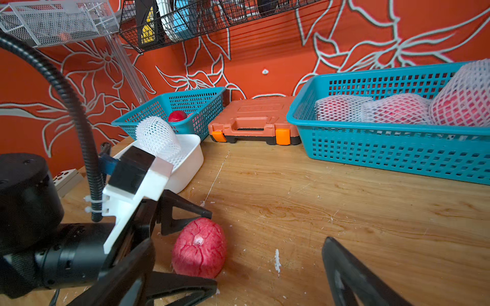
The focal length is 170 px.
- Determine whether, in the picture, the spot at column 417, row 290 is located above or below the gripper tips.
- The spot at column 417, row 290 appears below the gripper tips in the picture.
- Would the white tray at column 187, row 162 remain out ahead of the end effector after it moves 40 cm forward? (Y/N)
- N
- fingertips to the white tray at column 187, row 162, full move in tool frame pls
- You'd move 12.1 cm left, 11.2 cm down and 27.5 cm forward.
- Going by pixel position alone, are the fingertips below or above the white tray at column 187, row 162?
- The fingertips appear below the white tray at column 187, row 162 in the picture.
